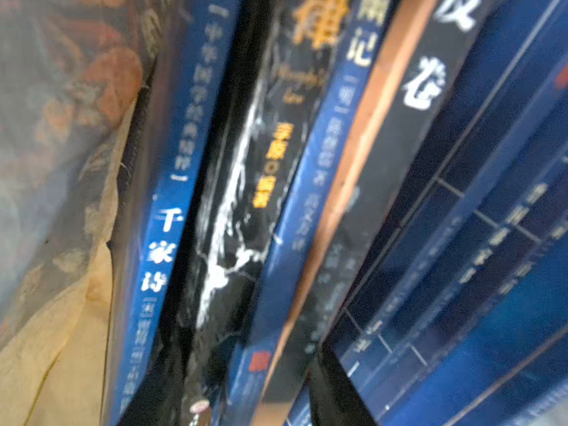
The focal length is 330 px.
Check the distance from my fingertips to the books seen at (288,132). 0.069 m
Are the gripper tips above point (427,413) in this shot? yes
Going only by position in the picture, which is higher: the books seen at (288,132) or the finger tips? the books seen at (288,132)
